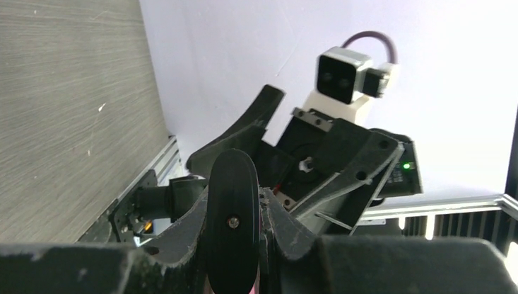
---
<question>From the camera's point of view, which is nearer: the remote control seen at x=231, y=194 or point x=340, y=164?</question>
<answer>the remote control seen at x=231, y=194</answer>
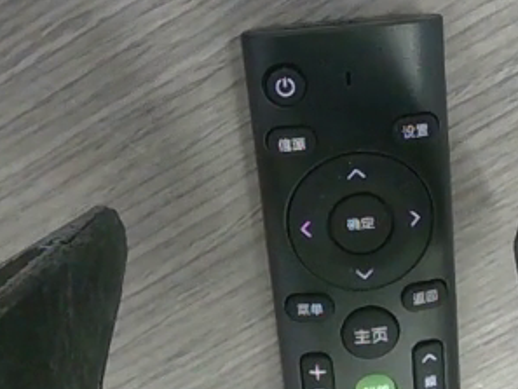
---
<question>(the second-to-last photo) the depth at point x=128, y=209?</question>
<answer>around 53.3 cm</answer>
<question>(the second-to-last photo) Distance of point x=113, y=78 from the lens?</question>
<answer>around 54.4 cm</answer>
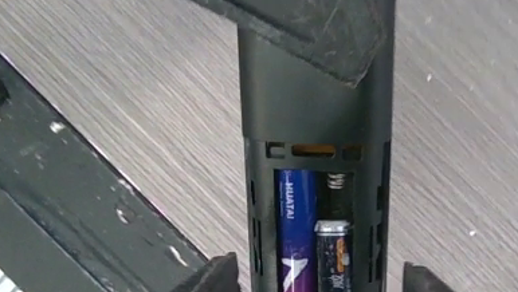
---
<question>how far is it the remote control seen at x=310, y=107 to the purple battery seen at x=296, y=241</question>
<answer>around 3.7 cm</answer>
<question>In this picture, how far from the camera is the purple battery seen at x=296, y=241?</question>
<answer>around 15.6 cm</answer>
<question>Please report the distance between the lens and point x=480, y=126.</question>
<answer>around 32.6 cm</answer>
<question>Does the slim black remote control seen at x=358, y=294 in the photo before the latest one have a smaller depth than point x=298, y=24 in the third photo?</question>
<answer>no</answer>
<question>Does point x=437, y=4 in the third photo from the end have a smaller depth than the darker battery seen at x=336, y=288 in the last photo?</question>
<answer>no</answer>
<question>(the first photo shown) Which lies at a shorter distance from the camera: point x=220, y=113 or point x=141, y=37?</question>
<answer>point x=141, y=37</answer>
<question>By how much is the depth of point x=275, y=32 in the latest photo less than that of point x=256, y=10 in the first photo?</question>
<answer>61.0 cm</answer>
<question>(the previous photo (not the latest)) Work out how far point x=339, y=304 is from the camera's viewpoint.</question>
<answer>around 16.0 cm</answer>
